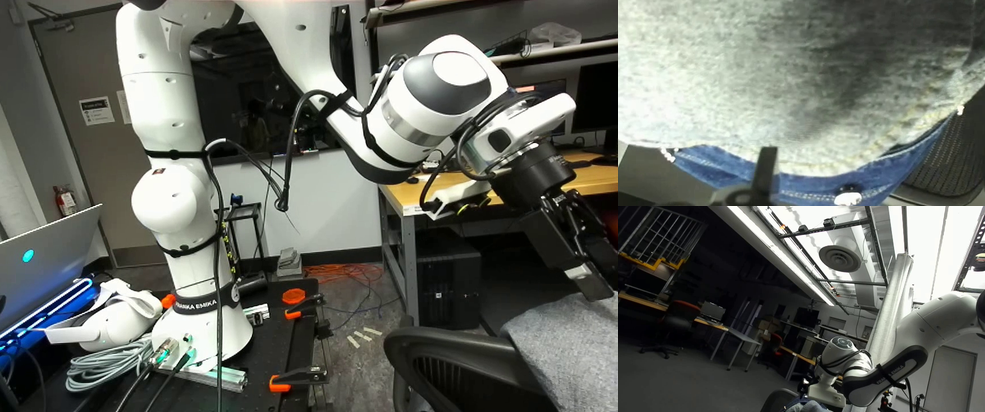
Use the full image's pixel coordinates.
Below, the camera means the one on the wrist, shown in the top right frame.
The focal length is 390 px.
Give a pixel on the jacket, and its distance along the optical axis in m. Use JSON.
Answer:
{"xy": [784, 51], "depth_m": 0.159}

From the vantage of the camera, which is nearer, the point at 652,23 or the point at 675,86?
the point at 652,23

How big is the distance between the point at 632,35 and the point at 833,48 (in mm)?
84

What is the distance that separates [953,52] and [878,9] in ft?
0.110

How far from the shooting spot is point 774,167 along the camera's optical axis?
137 millimetres

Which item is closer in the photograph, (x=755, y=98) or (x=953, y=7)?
(x=953, y=7)

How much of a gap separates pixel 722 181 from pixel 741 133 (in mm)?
96

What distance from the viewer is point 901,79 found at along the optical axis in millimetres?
158

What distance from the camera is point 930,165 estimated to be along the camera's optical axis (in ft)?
1.205

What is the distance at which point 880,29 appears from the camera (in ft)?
0.502

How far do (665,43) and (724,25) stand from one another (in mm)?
28

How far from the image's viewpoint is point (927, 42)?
15.1 cm

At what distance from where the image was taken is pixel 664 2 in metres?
0.153

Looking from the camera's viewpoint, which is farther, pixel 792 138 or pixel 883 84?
pixel 792 138

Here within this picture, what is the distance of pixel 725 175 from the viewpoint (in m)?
0.265

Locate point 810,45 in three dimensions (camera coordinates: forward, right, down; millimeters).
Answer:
(157, 4, -23)

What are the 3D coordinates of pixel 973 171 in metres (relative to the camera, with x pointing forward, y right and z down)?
(0.404, 0.180, 0.073)

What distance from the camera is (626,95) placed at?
0.618ft
